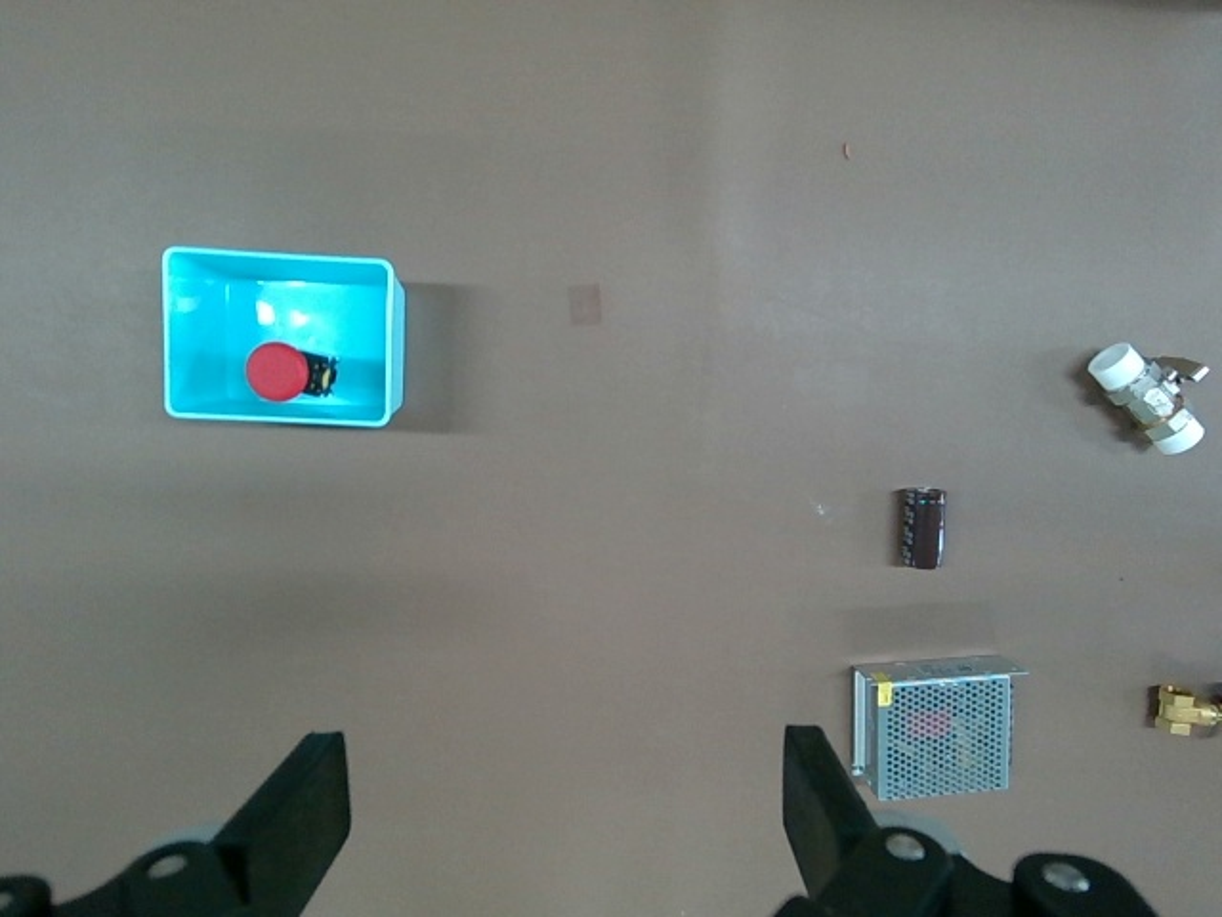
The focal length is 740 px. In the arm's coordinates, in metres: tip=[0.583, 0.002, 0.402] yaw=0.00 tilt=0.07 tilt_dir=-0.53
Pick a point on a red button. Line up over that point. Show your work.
Red button: pixel (277, 371)
Spot straight below the gripper: (571, 481)
Offset right in the picture ≈ -0.187 m
Offset up in the picture ≈ 0.088 m
Picture right, in the arm's axes = (cos(yaw), sin(yaw)) = (cos(0.00), sin(0.00)) = (1.000, 0.000)
Picture up, in the arm's axes = (-sin(yaw), cos(yaw)) = (0.000, 1.000)
Move = offset right × picture right + offset up × picture up = -0.187 × (1.000, 0.000) + 0.088 × (0.000, 1.000) = (-0.187, 0.088) m
Target = tip + move = (0.583, 0.002) + (-0.187, 0.088) = (0.396, 0.090) m
Distance to move = √((-0.187)² + 0.088²) = 0.207 m
Already lined up (within 0.02 m)? 0.207 ≥ 0.02, so no
